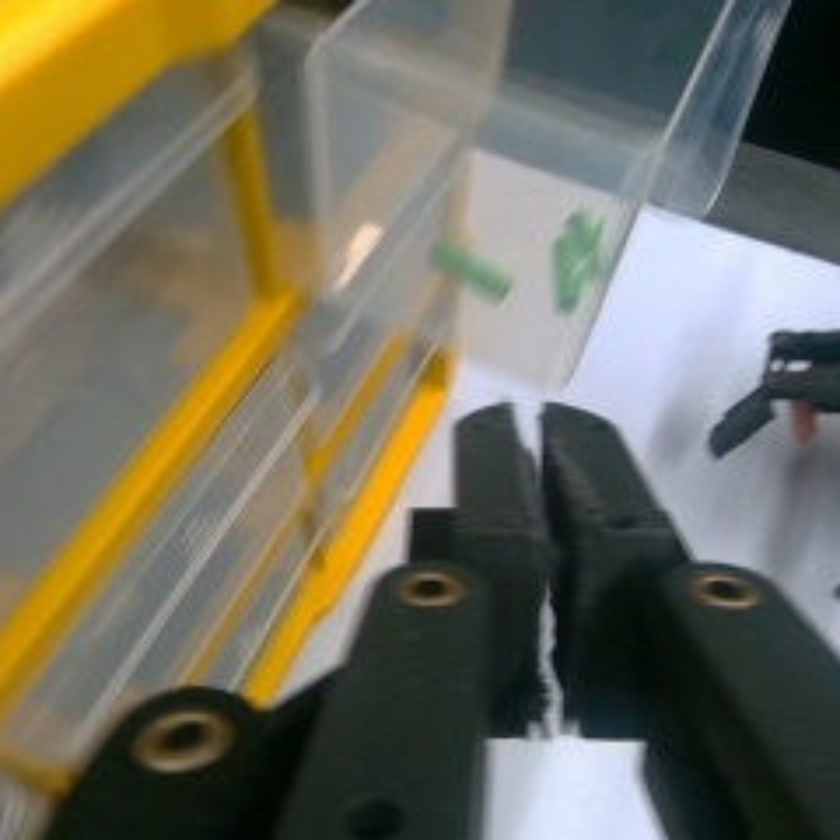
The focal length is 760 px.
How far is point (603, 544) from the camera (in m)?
0.079
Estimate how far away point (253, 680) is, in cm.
33.9
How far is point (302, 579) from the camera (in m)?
0.358
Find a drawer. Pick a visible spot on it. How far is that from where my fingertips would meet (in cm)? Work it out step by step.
Where the fingertips would meet: pixel (527, 470), depth: about 11.4 cm
Drawer: pixel (190, 572), depth: about 19.2 cm
Ahead = object depth - fingertip depth = 19.2 - 11.4 = 7.8 cm
Right of the fingertips: about -7.9 cm
Down from the fingertips: about 3.1 cm
Distance = sqrt(ahead^2 + right^2 + down^2) = sqrt(7.8^2 + (-7.9)^2 + 3.1^2) = 11.5 cm
